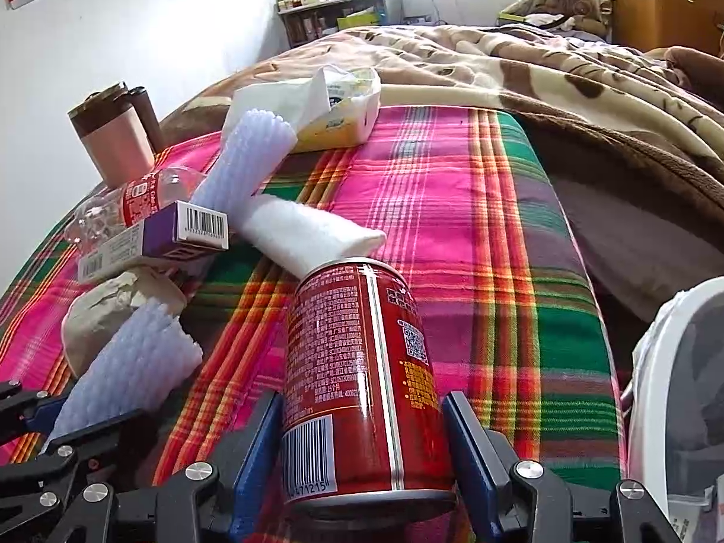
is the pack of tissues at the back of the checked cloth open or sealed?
open, with a tissue sticking out
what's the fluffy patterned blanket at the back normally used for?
it's used to keep someone warm in bed.
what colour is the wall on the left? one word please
white
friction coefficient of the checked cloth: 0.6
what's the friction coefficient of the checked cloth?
0.6
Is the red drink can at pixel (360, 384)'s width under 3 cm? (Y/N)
N
